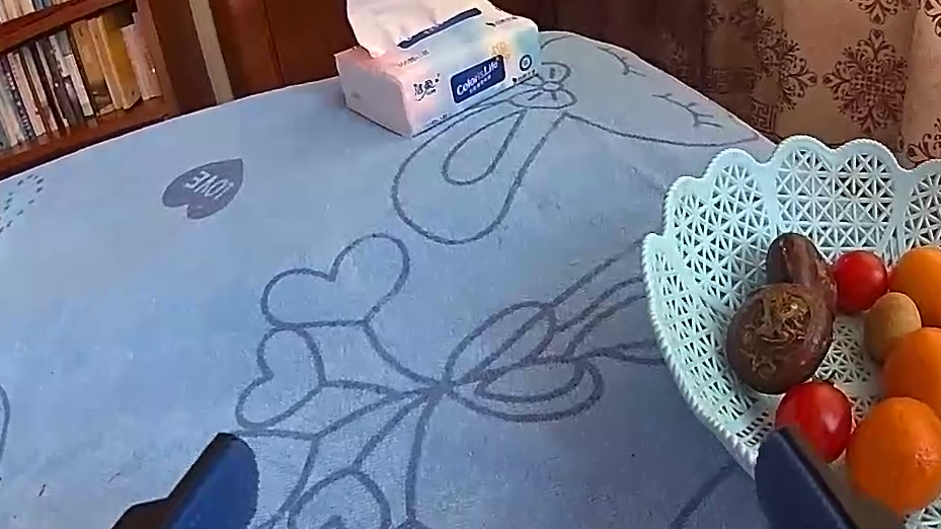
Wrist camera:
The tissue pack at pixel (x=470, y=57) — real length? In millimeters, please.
149 mm

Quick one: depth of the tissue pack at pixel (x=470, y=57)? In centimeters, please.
41.6 cm

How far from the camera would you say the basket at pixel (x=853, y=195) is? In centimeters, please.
26.6 cm

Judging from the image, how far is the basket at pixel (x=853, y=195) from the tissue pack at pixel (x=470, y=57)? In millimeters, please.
266 mm

